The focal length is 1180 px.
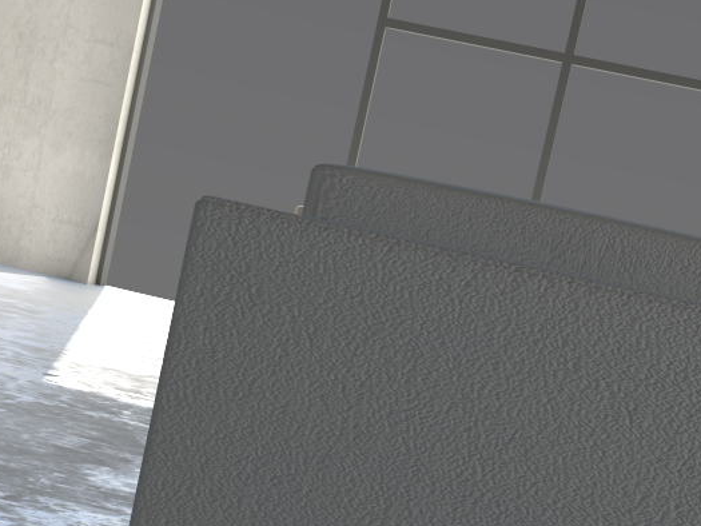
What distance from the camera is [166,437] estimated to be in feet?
3.69

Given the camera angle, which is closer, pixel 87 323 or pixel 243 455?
pixel 243 455

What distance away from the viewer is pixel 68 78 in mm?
6661

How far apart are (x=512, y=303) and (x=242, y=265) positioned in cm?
25

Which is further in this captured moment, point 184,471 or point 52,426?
point 52,426

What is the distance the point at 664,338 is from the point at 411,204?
27cm

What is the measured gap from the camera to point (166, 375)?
1.13m

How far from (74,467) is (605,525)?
160cm

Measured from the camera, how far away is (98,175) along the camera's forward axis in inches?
261

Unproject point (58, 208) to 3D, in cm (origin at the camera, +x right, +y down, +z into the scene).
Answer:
(-161, -29, 666)

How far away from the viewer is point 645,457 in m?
1.04

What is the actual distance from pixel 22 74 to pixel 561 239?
19.7 feet

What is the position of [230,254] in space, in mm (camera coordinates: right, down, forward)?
(-112, -7, 1115)

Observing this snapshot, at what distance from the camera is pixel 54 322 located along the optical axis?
469 centimetres

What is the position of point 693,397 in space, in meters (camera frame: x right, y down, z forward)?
(0.31, 0.12, 1.04)

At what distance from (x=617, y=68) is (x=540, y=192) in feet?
2.51

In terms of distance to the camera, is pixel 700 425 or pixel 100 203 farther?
pixel 100 203

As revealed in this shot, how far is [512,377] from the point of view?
1.07 m

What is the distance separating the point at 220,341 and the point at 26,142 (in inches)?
231

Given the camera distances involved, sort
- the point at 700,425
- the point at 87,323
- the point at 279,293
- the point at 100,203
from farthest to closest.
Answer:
the point at 100,203 → the point at 87,323 → the point at 279,293 → the point at 700,425

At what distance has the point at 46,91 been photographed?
21.9 feet

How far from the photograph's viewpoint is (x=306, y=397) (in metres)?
1.10

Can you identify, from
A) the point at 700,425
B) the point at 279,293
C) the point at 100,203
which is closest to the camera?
the point at 700,425
